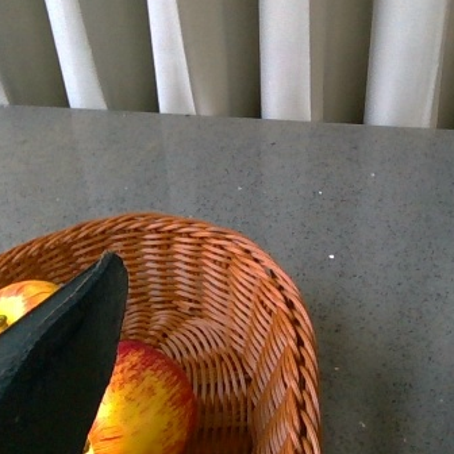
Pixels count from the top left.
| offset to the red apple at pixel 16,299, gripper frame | 17.1 centimeters left; 16.0 centimeters down; 15.5 centimeters forward |
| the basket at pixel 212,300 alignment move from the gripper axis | 6.5 centimeters left; 21.1 centimeters down |
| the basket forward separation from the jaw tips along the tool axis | 20.6 centimeters |
